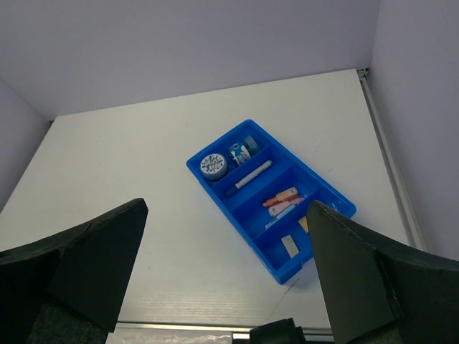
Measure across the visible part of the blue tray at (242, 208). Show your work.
True size ≈ 19.9 cm
Opposite edges: (233, 225), (299, 159)
Size in the image = √((299 − 233)² + (225 − 159)²) = 93 px
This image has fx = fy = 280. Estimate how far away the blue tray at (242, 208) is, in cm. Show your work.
Distance from the camera = focal length × true size / size in the image = 280 × 19.9 / 93 = 59.9 cm
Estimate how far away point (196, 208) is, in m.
0.696
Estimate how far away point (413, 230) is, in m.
0.560
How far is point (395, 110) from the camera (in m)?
0.672
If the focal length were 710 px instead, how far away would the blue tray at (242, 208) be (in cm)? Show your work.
Distance from the camera = focal length × true size / size in the image = 710 × 19.9 / 93 = 151.9 cm
